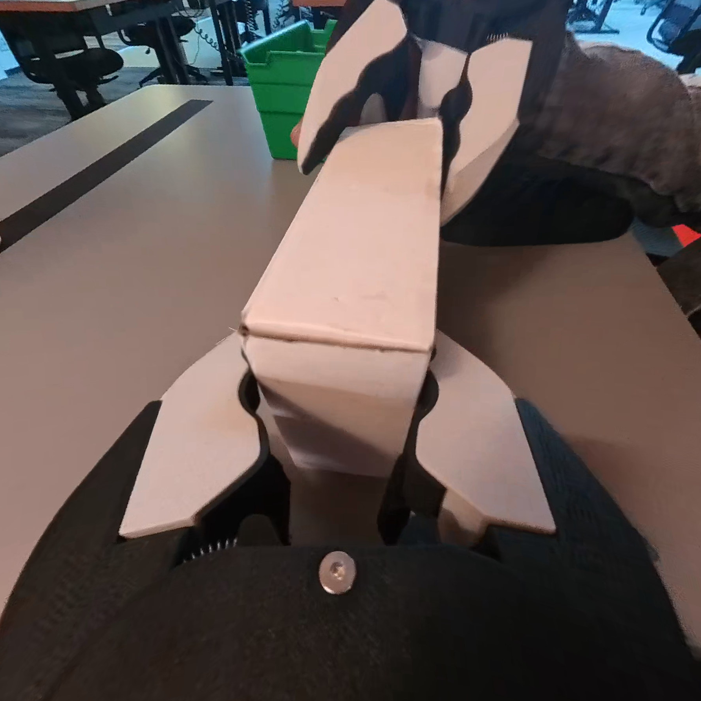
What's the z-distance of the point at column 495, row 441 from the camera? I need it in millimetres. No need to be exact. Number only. 77
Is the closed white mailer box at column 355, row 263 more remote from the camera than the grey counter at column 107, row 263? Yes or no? no
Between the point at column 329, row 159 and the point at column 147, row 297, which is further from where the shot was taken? point at column 147, row 297
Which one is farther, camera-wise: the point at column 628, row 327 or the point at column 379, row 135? point at column 628, row 327
